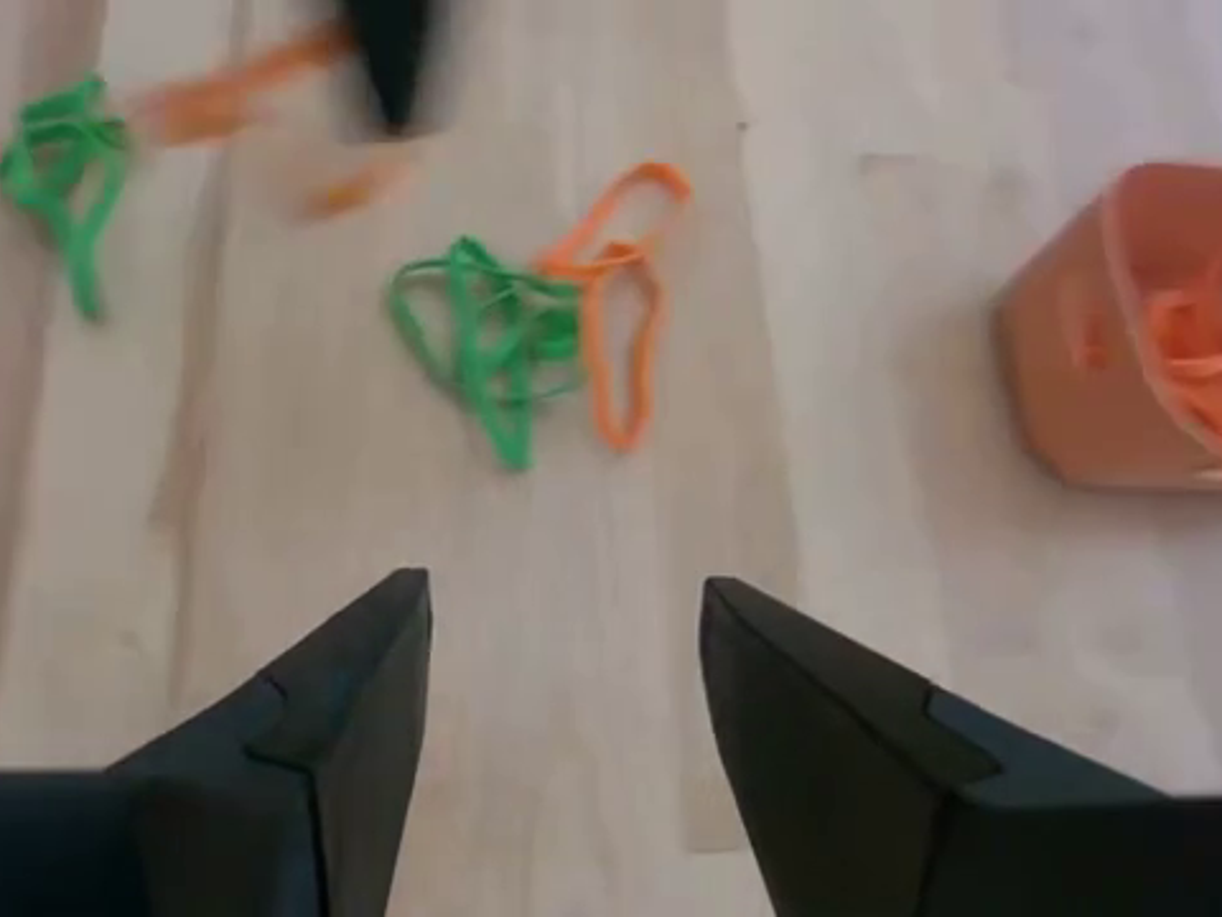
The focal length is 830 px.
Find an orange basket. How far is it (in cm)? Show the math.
Location: (1098, 301)
Edge pixels: (1151, 164), (1151, 487)
Span in the image = 487 - 164 = 323 px
True span ~ 10.6 cm
Depth = focal length * true span / span in the image = 830 * 10.6 / 323 = 27.2 cm
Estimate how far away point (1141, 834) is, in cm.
4.4
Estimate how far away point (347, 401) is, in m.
0.257
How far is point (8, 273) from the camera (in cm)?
25.1
